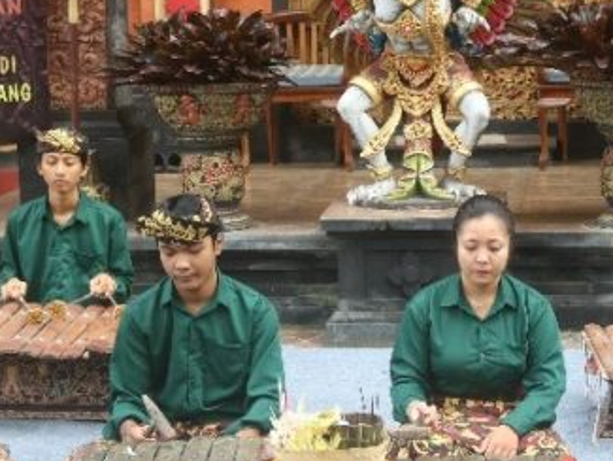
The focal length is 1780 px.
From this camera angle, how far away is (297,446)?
478cm

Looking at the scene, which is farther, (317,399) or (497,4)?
(497,4)

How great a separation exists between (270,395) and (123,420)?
0.47 m

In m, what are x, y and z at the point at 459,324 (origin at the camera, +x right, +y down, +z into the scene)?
(0.49, 0.30, 5.73)

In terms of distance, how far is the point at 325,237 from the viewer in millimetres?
8840

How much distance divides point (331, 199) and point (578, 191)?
1.41 m

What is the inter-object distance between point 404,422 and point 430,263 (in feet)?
9.43

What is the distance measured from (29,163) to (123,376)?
13.3 feet

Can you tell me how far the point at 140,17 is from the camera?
1205 cm

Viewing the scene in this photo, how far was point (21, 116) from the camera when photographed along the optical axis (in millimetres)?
9466

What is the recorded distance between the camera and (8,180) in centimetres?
1221

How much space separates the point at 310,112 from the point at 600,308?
409 centimetres

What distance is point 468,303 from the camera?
5.71 m

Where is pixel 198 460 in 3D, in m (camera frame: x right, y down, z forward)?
(-0.32, 0.69, 5.35)

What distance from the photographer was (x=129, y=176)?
958cm

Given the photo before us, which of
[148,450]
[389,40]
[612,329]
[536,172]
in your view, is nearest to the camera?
[148,450]

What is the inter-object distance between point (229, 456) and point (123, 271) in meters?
2.25

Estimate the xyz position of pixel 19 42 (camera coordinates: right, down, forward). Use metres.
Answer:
(-1.50, -0.98, 9.40)

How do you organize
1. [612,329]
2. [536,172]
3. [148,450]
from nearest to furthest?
[148,450], [612,329], [536,172]

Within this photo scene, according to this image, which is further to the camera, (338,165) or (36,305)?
(338,165)

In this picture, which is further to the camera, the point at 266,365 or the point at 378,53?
the point at 378,53

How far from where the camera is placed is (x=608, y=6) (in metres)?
8.34

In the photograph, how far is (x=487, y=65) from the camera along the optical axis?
1062 cm
